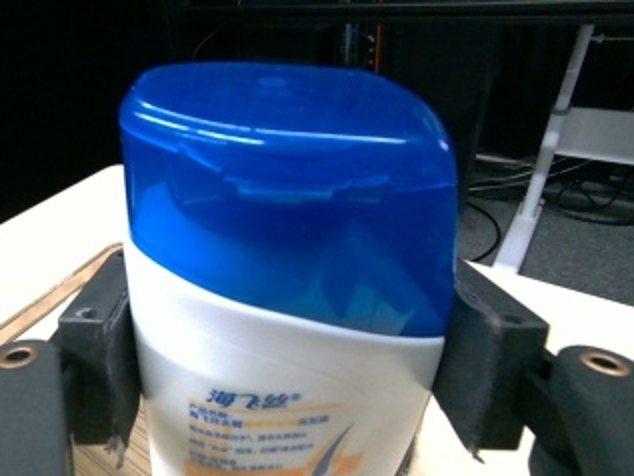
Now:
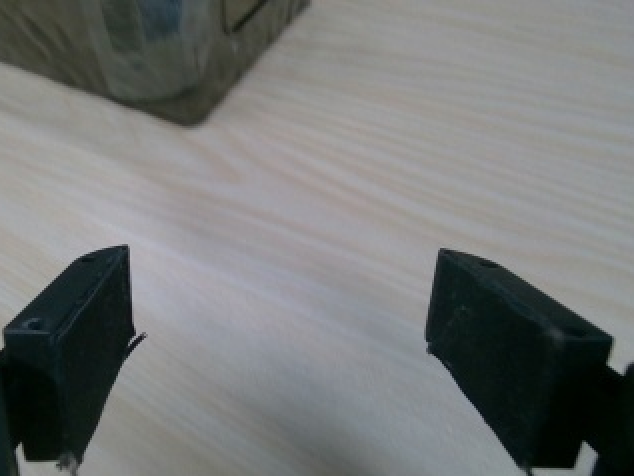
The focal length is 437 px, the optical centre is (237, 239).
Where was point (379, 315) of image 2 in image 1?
out of view
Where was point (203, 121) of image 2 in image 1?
out of view
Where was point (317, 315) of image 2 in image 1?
out of view
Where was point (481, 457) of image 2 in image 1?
out of view
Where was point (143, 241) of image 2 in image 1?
out of view
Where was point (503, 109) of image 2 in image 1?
out of view
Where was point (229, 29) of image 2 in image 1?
out of view
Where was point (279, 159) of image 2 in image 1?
out of view
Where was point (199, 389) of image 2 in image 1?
out of view
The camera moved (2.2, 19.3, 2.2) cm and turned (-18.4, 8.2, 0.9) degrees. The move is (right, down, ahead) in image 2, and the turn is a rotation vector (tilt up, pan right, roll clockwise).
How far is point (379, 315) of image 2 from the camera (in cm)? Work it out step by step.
Match in image 1: out of view, so can't triangulate
Depth by eye ≈ 15.8 cm
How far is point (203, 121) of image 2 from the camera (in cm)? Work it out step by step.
Match in image 1: out of view, so can't triangulate
Depth by eye ≈ 22.3 cm
